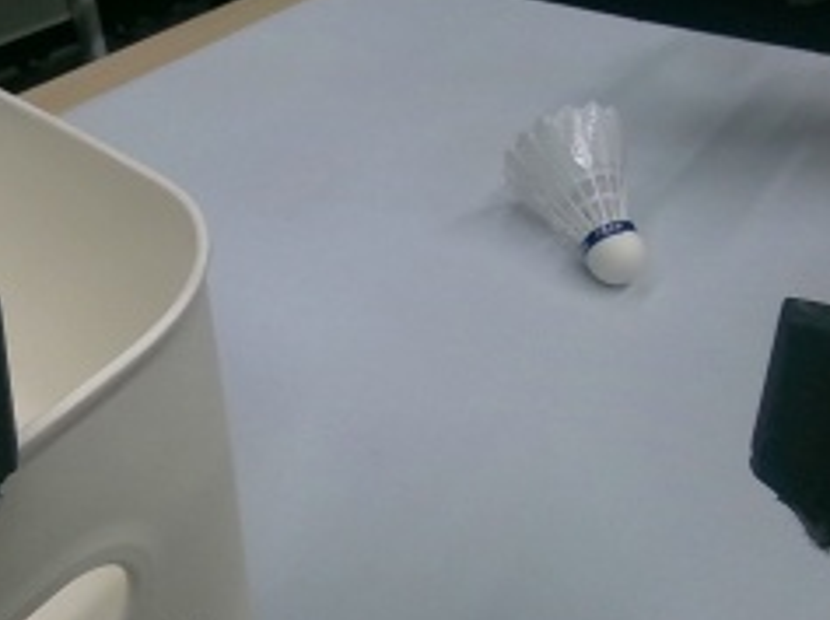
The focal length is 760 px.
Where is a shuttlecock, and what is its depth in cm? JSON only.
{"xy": [586, 187], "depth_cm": 34.8}
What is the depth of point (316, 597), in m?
0.241
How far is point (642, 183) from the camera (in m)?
0.409
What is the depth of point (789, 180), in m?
0.402
